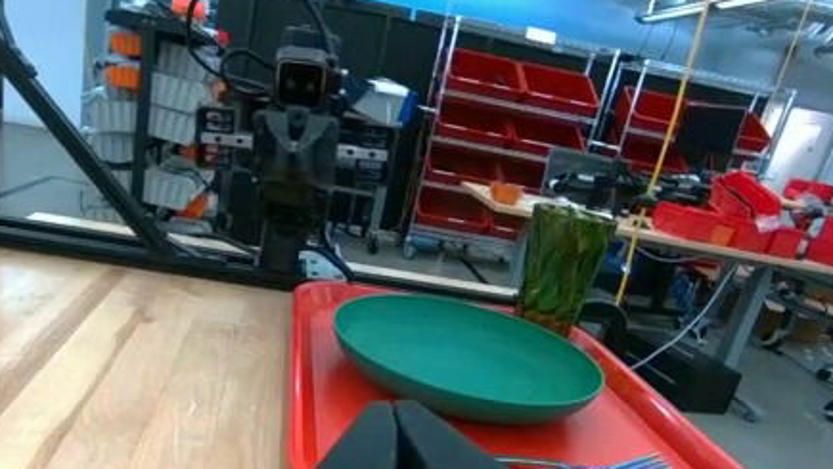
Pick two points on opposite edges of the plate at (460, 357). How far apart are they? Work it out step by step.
Actual span ~ 23.5 cm
Opposite edges: (333, 323), (593, 398)
Span in pixels = sqrt((593 - 333)**2 + (398 - 323)**2) = 271 px
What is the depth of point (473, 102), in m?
3.91
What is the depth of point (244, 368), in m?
0.53
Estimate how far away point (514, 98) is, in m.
3.90
